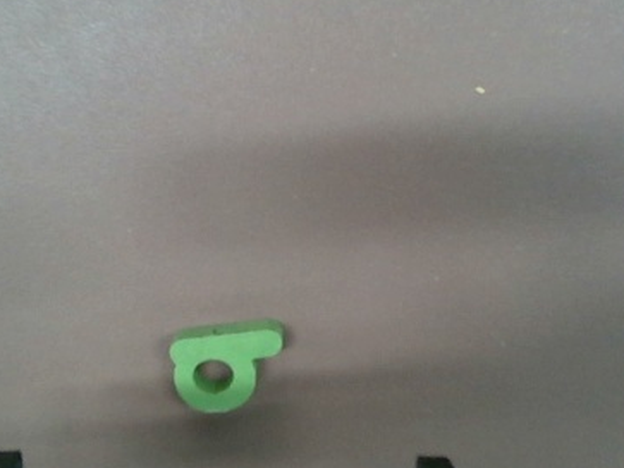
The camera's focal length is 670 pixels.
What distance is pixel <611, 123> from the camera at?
approximately 188 mm

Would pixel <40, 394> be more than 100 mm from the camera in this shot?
yes

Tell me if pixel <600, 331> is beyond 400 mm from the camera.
no

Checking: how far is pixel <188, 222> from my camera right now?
approximately 189 mm

